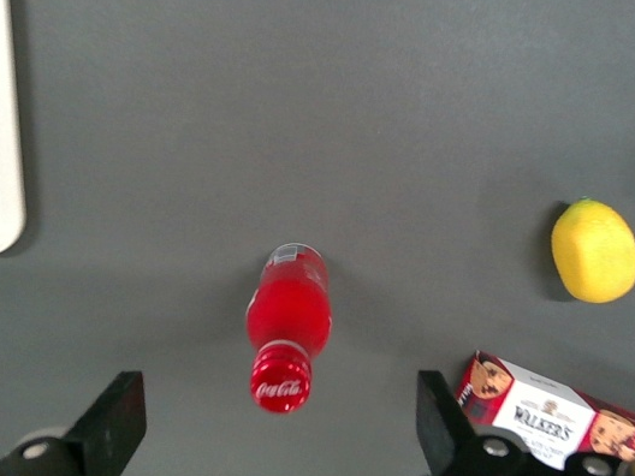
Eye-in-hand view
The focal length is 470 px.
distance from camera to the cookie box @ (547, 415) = 38.4cm
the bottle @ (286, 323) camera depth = 25.8cm
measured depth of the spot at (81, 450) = 10.5cm
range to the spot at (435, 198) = 38.5cm
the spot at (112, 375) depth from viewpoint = 40.4cm
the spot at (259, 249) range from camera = 38.7cm
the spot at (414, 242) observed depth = 39.1cm
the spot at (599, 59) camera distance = 36.9cm
